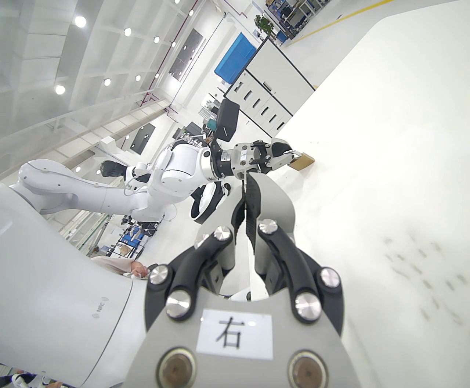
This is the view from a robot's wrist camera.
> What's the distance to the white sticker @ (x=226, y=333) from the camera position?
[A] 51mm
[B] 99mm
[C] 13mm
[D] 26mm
[A] 51mm
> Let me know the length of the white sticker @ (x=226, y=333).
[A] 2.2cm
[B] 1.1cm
[A] 2.2cm
